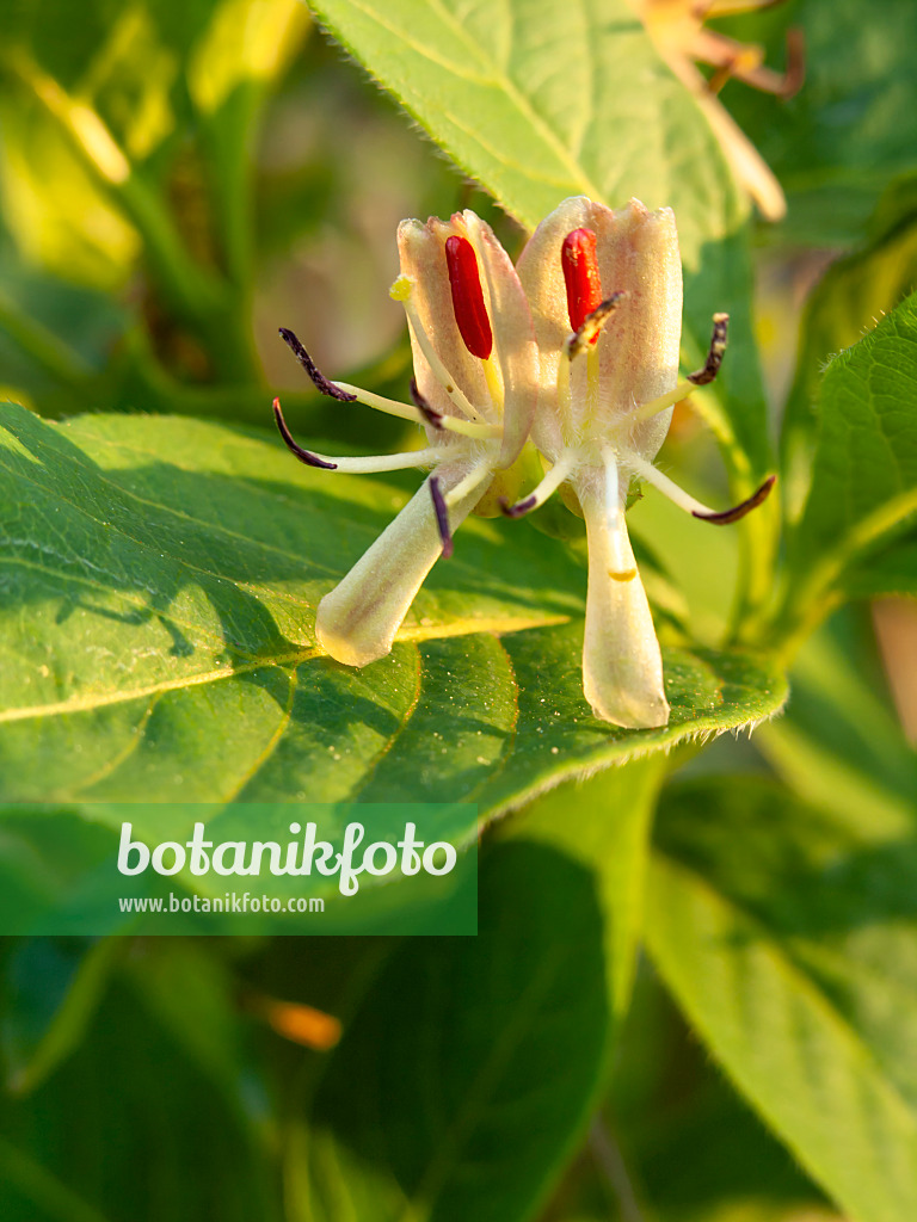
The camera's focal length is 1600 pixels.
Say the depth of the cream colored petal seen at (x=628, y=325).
5.6 centimetres
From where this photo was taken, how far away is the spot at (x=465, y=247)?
5.5 centimetres
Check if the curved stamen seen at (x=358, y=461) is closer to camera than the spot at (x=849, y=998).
Yes
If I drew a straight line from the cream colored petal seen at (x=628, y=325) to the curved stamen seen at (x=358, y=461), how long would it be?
1.1 centimetres
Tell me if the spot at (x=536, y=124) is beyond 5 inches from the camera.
No
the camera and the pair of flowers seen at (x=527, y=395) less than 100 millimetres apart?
Yes
